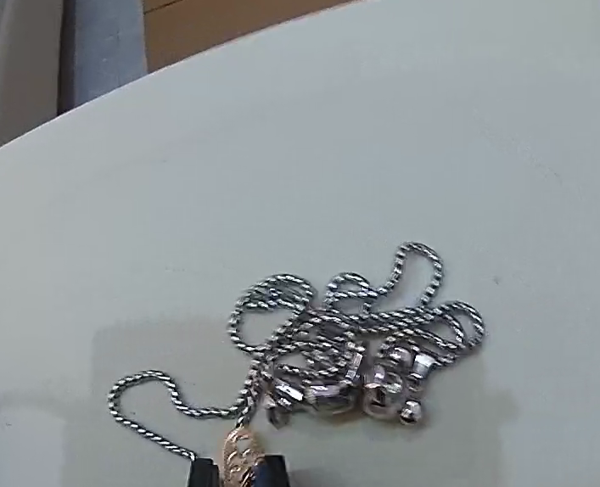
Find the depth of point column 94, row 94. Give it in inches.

34.9 inches

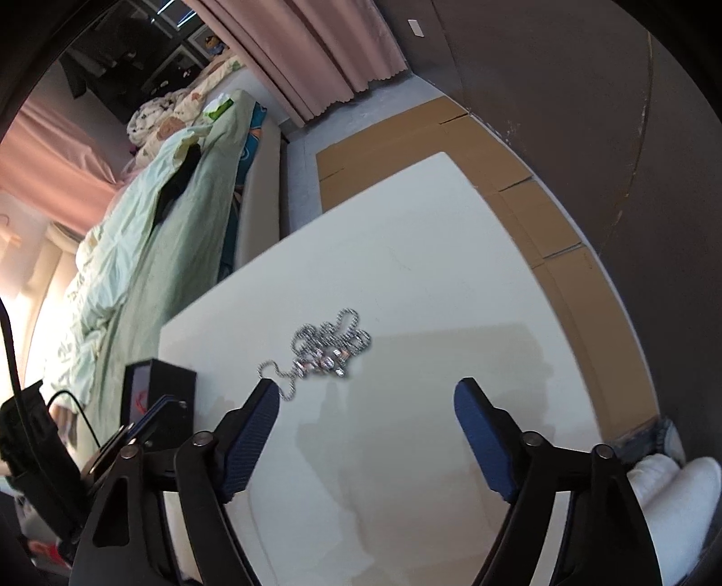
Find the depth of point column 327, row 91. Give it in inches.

44.6 inches

